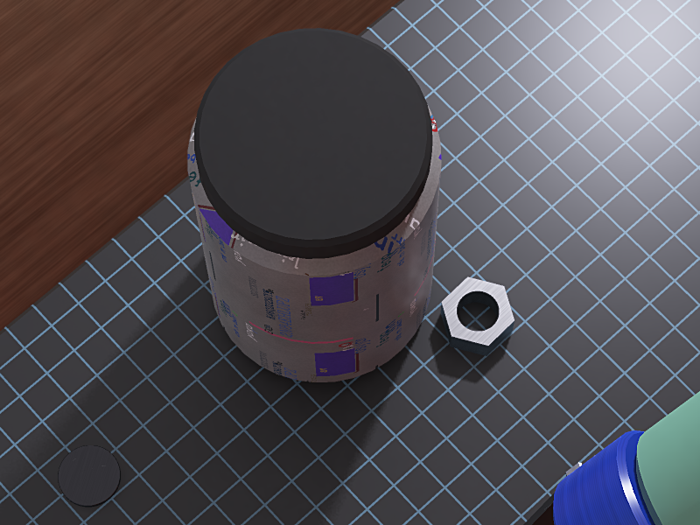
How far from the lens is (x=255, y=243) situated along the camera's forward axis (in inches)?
30.01

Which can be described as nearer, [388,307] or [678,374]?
[388,307]

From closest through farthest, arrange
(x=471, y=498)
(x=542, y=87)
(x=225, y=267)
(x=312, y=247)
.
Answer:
(x=312, y=247) < (x=225, y=267) < (x=471, y=498) < (x=542, y=87)

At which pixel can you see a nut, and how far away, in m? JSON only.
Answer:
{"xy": [477, 295], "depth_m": 0.891}

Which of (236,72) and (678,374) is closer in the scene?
(236,72)

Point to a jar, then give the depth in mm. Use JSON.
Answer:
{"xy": [317, 202], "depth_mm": 754}

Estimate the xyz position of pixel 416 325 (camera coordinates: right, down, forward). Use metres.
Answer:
(0.026, 0.025, 0.880)

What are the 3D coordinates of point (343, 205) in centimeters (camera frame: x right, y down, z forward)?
(-0.2, -1.9, 75.4)

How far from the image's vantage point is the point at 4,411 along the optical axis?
884 mm

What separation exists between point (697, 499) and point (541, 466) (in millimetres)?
290

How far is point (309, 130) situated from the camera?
763 mm

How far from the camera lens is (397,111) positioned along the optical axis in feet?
2.51

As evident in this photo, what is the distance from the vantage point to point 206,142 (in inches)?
30.01

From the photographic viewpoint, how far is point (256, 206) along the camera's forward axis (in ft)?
2.47

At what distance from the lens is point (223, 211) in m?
0.76

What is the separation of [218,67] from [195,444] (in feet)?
2.14

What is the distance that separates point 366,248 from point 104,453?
0.556 ft

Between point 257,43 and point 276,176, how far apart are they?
1.99 inches

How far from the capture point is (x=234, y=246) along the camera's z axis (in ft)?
2.52
